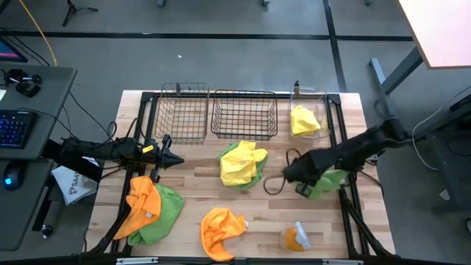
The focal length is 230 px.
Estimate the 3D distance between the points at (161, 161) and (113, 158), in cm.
17.1
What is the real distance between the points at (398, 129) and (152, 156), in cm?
77.7
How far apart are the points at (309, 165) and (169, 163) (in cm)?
49.5
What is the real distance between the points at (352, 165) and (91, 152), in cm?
97.6
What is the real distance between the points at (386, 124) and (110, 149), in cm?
92.9
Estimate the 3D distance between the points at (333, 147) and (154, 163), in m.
0.616
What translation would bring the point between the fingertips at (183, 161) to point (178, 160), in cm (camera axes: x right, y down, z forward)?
-1.7, -0.6, -0.7
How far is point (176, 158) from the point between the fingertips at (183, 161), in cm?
2.6
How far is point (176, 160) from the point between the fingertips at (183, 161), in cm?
2.7
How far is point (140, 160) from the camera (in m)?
0.853
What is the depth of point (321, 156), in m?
0.727
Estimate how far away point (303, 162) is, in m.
0.788
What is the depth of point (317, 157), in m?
0.730
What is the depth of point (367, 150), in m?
0.813
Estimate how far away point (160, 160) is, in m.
0.843
